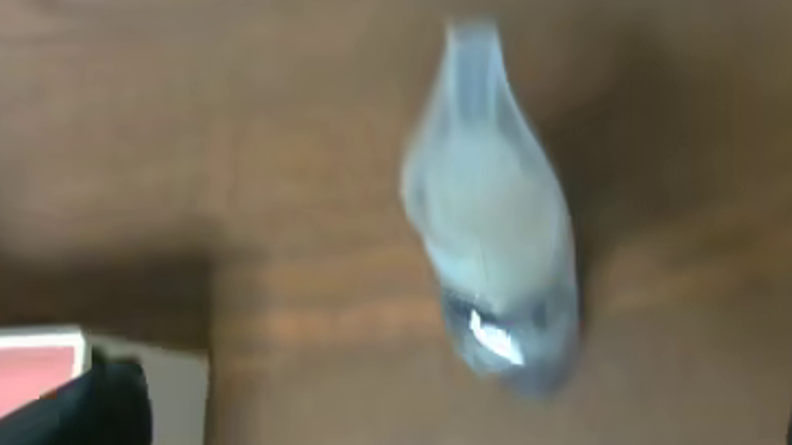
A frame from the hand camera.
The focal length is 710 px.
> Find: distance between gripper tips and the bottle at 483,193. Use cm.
7.9 cm
